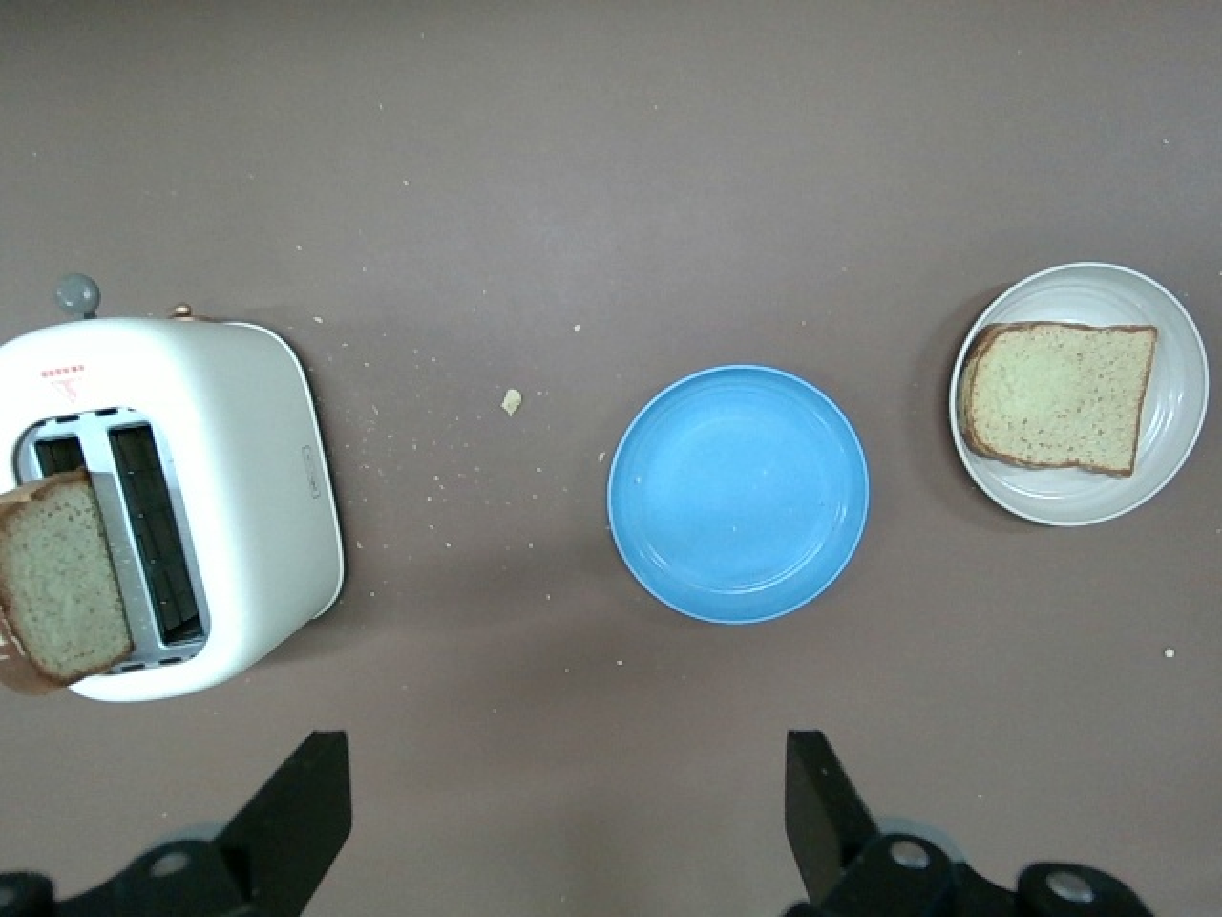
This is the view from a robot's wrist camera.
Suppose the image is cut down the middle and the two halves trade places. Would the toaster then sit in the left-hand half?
no
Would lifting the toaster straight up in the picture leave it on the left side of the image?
yes
